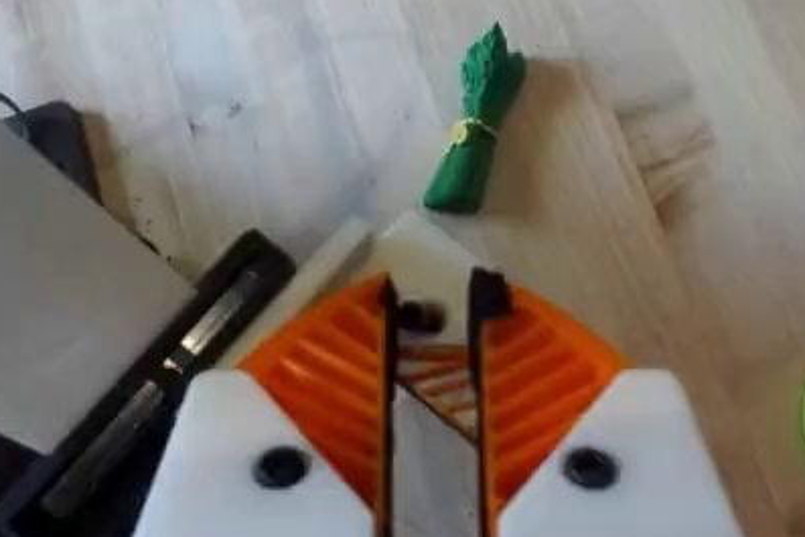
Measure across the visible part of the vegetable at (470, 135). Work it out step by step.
Actual span: about 10.5 cm
Endpoints: (445, 212), (504, 33)
Apparent span = sqrt((504 - 445)^2 + (212 - 33)^2) = 188 px
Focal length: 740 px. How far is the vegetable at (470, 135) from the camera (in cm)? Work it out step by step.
Distance = focal length * actual span / apparent span = 740 * 10.5 / 188 = 41.3 cm
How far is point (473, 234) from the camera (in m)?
0.41
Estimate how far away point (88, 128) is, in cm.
44.5
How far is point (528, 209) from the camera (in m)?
0.41
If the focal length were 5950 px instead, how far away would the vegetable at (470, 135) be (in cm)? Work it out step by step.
Distance = focal length * actual span / apparent span = 5950 * 10.5 / 188 = 332.3 cm
